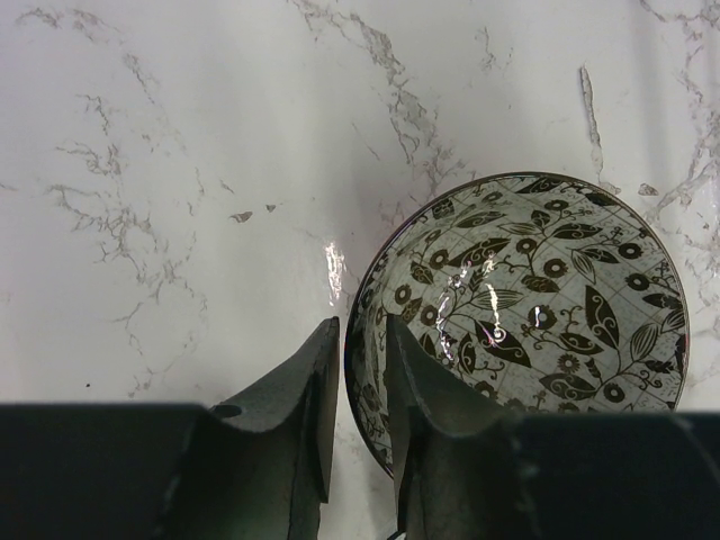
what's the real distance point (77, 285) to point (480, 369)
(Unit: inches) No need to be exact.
8 inches

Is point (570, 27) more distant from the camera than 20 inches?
No.

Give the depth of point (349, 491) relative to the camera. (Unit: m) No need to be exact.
Point (349, 491) sits about 0.24 metres away.

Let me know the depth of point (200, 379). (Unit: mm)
Maybe 231 millimetres.

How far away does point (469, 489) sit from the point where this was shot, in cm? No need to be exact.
About 5 centimetres.

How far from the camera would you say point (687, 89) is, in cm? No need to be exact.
Roughly 20 centimetres from the viewpoint.

